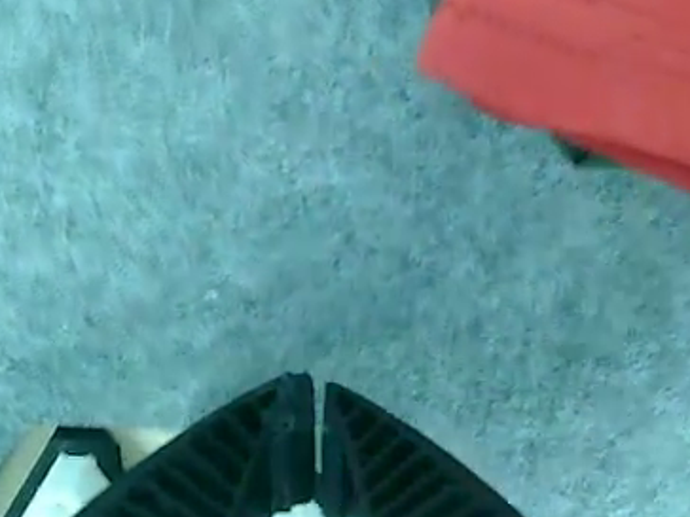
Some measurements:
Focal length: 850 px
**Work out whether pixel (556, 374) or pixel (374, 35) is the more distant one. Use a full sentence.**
Out of pixel (556, 374) and pixel (374, 35), the one further from the camera is pixel (556, 374).

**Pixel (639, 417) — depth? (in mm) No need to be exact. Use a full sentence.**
Seen from the camera, pixel (639, 417) lies at a depth of 225 mm.

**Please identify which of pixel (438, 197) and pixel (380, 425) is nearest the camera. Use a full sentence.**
Looking at pixel (438, 197) and pixel (380, 425), the camera sits closer to pixel (380, 425).

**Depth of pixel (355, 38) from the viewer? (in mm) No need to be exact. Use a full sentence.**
The depth at pixel (355, 38) is 188 mm.

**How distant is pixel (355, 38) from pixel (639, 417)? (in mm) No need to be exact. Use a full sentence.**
The distance separating pixel (639, 417) and pixel (355, 38) is roughly 124 mm.

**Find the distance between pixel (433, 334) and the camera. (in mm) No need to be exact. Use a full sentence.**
Pixel (433, 334) sits 218 mm from the camera.

